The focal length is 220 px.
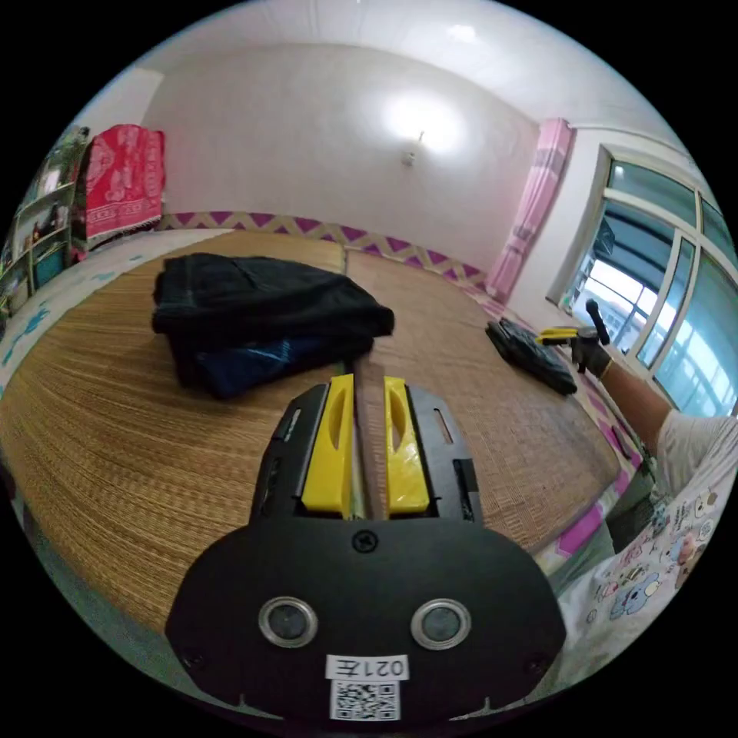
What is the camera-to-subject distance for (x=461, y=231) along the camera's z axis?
1594mm

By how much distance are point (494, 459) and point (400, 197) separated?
6.221 feet

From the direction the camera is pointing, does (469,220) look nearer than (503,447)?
No

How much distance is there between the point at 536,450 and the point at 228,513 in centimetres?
55.7

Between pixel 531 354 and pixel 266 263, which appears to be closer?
pixel 266 263

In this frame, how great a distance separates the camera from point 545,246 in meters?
1.287

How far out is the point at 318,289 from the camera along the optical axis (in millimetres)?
347

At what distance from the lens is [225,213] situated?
121.2 cm

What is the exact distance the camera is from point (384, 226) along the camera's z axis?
1539mm

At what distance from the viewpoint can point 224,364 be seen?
0.227 m

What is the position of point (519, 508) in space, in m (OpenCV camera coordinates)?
(0.238, 0.216, 0.266)

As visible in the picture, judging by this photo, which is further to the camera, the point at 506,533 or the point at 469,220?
the point at 469,220

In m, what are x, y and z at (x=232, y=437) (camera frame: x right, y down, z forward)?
(-0.163, 0.070, 0.215)

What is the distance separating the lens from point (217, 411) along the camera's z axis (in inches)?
9.08

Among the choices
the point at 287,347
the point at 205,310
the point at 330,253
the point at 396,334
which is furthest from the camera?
the point at 330,253

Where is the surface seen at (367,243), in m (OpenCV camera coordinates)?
(-0.051, -1.107, 1.615)

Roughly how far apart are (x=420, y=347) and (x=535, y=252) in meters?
1.826

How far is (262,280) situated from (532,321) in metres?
1.949

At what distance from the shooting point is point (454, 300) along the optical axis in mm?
1145

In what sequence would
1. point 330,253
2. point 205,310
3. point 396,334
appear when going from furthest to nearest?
point 330,253, point 396,334, point 205,310

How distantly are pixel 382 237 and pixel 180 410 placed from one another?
6.130ft

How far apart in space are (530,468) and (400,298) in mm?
757

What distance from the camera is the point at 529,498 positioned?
0.283 m
